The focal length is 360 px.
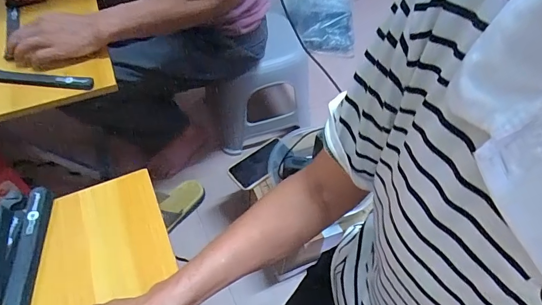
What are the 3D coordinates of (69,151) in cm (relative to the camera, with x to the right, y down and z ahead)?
(-54.5, -0.4, 93.5)

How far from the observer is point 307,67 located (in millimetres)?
1039

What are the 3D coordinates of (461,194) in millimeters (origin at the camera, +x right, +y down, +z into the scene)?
(112, 25, 223)

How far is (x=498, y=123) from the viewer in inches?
7.01

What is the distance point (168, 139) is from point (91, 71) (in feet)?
1.274

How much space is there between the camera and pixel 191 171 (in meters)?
1.102

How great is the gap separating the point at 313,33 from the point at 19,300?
4.455 ft

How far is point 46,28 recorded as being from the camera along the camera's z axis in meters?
0.600

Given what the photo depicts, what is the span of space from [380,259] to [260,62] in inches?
27.57

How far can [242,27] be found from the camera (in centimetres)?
79.4

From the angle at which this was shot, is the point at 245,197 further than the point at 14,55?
Yes

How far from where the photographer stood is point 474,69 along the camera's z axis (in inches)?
7.60

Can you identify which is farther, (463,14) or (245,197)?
(245,197)

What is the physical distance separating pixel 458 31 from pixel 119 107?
0.806m

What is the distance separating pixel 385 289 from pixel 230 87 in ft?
2.343

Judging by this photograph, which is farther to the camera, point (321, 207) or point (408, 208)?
point (321, 207)

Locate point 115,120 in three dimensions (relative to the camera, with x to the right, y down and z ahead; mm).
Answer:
(-398, -81, 899)

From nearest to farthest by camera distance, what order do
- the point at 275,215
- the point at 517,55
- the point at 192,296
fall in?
the point at 517,55 → the point at 192,296 → the point at 275,215

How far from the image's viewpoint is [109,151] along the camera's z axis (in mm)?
980

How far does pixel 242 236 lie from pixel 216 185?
765 mm

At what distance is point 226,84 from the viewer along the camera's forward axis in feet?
3.015

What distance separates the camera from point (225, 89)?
0.935 metres

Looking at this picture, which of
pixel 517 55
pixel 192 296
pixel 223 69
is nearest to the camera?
pixel 517 55
